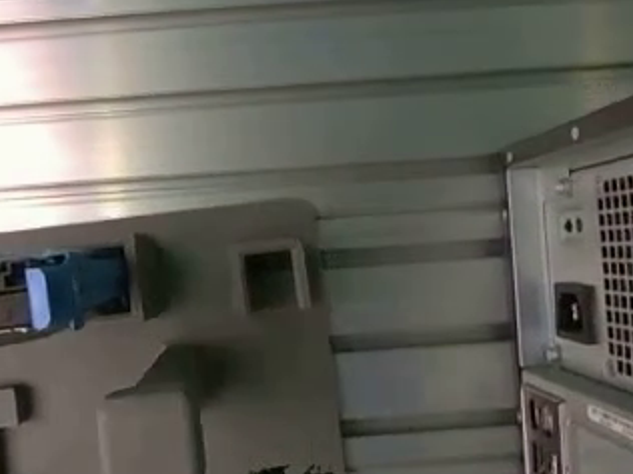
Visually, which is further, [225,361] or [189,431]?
[225,361]

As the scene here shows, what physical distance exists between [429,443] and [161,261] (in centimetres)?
15.1

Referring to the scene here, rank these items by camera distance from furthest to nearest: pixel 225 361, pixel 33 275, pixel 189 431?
1. pixel 225 361
2. pixel 189 431
3. pixel 33 275

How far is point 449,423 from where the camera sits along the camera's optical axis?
1.246 ft

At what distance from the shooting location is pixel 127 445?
22.3 cm

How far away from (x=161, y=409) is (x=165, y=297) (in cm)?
14.2

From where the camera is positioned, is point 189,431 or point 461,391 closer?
point 189,431

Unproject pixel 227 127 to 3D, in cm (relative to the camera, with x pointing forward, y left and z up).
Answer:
(37.3, 4.3, 5.2)

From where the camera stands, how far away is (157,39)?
37.1 cm

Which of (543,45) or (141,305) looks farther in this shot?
(543,45)

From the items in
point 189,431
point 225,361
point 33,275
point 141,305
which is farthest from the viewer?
point 225,361

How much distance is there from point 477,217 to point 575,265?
0.056 metres

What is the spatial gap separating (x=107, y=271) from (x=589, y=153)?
0.188 m

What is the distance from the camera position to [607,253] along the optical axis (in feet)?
1.025

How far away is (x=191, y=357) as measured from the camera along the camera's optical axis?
35.1 centimetres

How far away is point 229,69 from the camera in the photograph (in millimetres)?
374

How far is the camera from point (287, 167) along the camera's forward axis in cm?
37.5

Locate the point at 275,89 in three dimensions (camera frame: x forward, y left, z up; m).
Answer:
(0.375, 0.020, 0.070)

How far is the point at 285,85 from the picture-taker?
37.6 cm

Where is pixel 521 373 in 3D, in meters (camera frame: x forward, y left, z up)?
(0.372, -0.092, -0.062)

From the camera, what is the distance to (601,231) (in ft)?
1.045

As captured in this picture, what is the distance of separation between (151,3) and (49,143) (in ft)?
0.272

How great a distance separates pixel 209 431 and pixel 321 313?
75 mm
